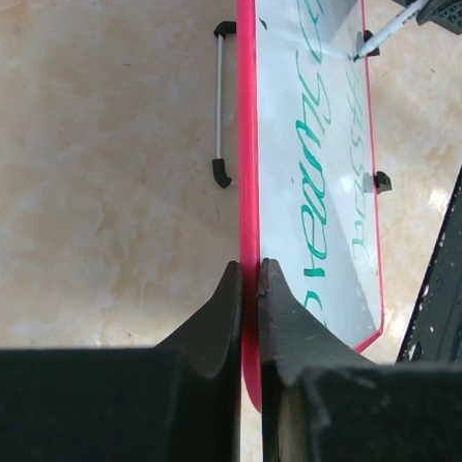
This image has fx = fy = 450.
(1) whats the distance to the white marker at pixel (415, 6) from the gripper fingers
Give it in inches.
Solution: 11.3
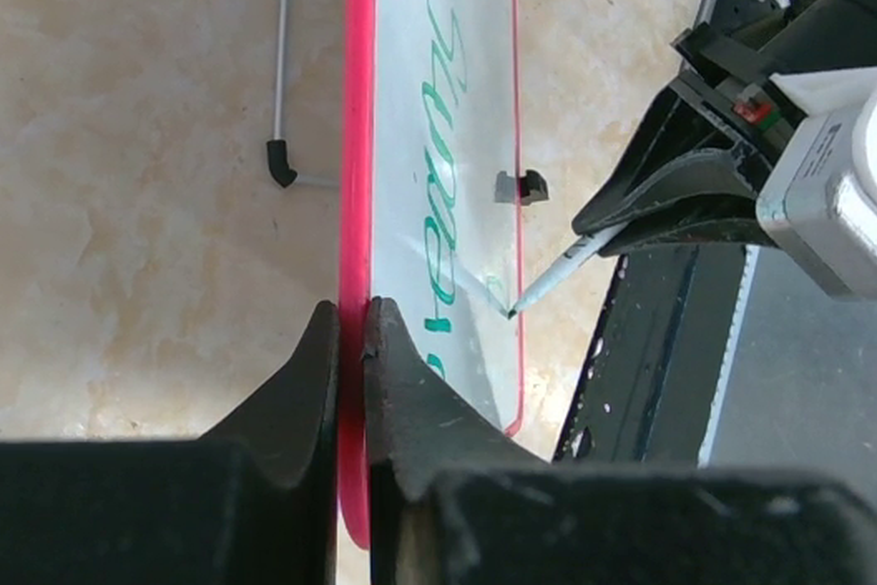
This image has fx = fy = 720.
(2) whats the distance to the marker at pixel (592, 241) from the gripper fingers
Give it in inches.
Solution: 8.7
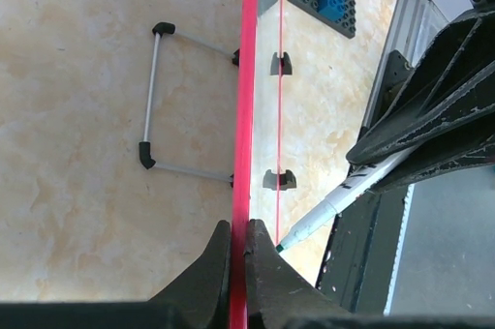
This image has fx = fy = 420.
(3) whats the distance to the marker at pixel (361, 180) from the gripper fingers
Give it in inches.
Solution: 2.7
